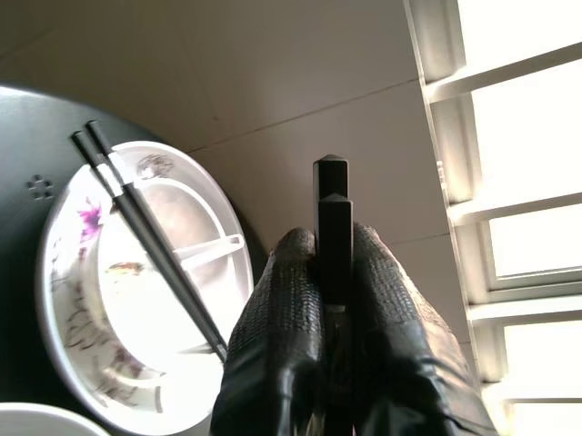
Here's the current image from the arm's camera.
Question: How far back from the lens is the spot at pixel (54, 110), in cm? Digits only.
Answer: 26.0

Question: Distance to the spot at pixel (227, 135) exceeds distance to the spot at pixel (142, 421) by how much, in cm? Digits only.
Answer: 21.0

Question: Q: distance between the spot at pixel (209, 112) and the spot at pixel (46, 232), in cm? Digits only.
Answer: 28.4

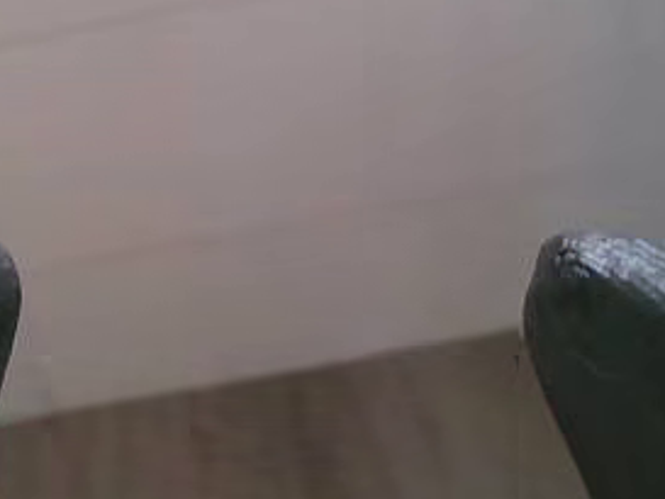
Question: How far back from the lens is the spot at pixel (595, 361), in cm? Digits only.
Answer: 9.3

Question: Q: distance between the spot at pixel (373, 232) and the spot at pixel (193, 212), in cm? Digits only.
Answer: 17.3

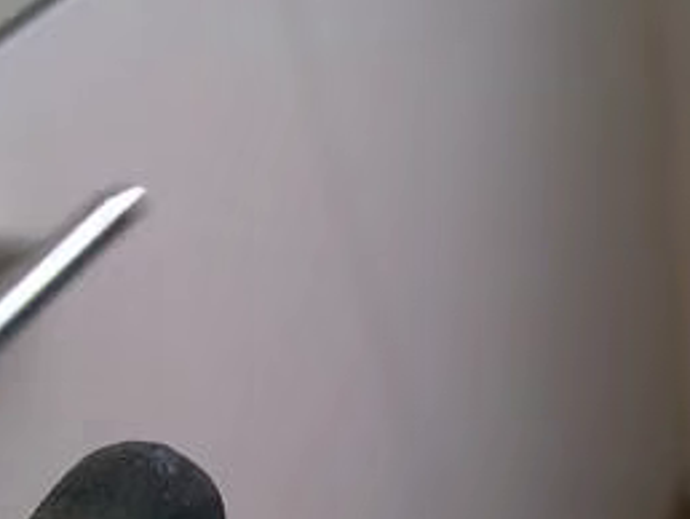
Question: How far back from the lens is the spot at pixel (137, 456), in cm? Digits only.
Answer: 9.7

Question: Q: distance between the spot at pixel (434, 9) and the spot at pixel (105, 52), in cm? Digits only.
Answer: 17.8

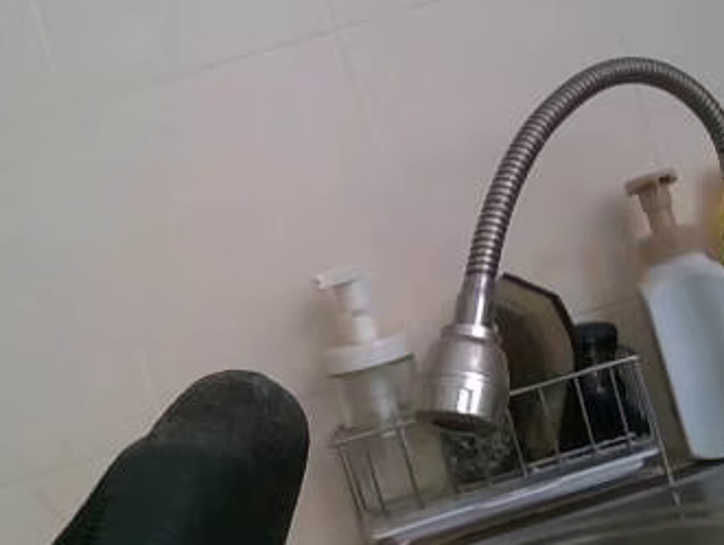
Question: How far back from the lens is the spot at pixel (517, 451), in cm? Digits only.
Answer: 54.2

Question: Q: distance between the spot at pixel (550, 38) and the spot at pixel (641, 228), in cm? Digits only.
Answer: 14.6

